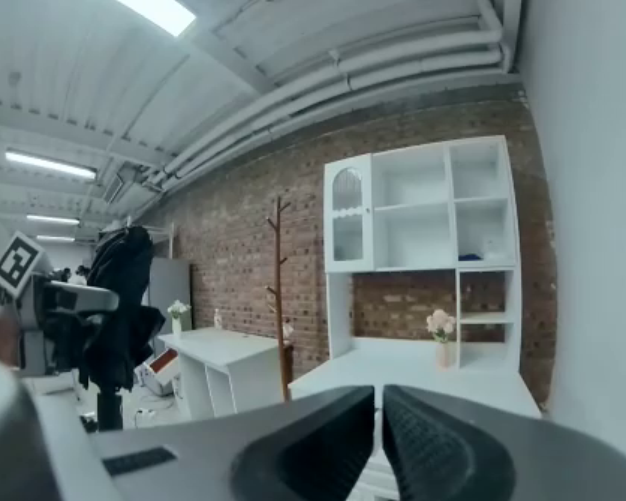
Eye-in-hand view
[request] How far into the scene is pixel (547, 401), counting from the camera (feet)? Format: JSON
[reply] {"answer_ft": 2.2}
[request] distance from camera to pixel (220, 152) (feet)? Format: JSON
[reply] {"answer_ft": 7.7}
[request] Depth of pixel (559, 324) from the viewer (feet)? Format: JSON
[reply] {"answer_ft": 2.3}
[request] Estimate depth: pixel (349, 216). (Unit: feet) Format: JSON
[reply] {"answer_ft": 4.0}
[request] what's the real distance pixel (220, 152) to pixel (349, 216)
(Unit: feet) Format: JSON
[reply] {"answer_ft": 6.0}
